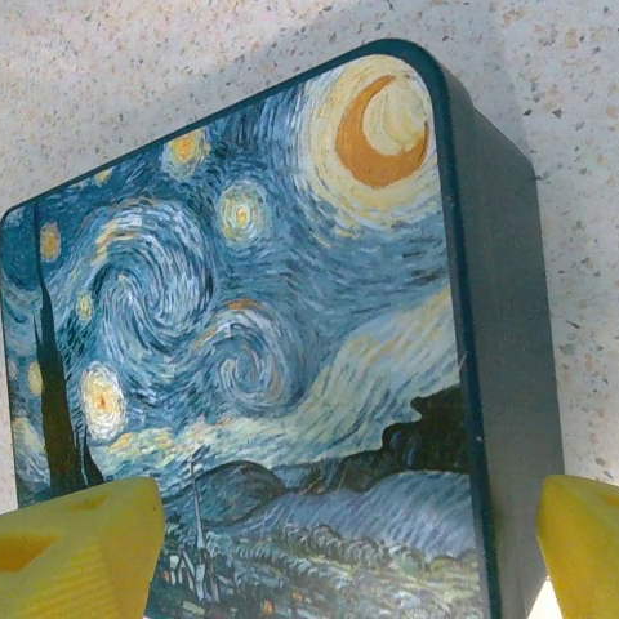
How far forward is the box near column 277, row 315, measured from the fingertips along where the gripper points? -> Roughly 2.8 centimeters
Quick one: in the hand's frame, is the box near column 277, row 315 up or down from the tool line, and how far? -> 2.4 centimeters up
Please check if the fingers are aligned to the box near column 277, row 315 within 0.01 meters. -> No
